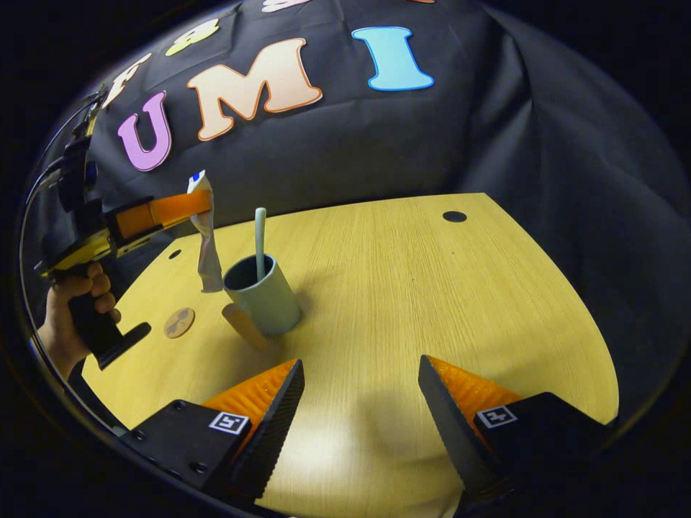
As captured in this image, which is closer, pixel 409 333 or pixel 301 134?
pixel 409 333

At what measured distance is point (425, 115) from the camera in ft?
1.538

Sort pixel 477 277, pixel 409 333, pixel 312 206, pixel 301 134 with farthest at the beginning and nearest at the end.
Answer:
pixel 312 206
pixel 301 134
pixel 477 277
pixel 409 333

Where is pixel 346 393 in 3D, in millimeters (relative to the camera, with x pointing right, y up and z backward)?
(-1, -168, -214)

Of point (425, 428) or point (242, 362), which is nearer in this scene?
point (425, 428)

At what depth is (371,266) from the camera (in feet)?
1.290

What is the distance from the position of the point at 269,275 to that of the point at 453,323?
0.241 m

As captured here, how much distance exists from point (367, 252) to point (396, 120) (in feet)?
1.342

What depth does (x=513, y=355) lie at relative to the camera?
0.196 metres

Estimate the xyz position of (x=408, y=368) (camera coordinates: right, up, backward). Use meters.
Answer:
(0.069, -0.140, -0.226)

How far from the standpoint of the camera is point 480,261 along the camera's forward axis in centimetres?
34.3

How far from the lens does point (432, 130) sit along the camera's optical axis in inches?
19.48

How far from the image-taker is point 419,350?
242 millimetres

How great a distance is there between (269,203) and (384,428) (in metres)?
0.689

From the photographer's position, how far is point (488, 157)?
0.522 meters

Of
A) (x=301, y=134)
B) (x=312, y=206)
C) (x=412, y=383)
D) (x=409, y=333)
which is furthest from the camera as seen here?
(x=312, y=206)

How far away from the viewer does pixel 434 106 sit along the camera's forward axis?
447 millimetres

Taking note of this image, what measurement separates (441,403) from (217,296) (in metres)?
0.441

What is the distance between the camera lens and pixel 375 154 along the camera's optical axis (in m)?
0.557

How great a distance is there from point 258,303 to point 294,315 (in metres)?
0.065

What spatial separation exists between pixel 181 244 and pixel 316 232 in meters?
0.557

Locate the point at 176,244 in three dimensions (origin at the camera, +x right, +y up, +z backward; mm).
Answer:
(-651, 69, -711)

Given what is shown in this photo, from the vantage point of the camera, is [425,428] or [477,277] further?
[477,277]
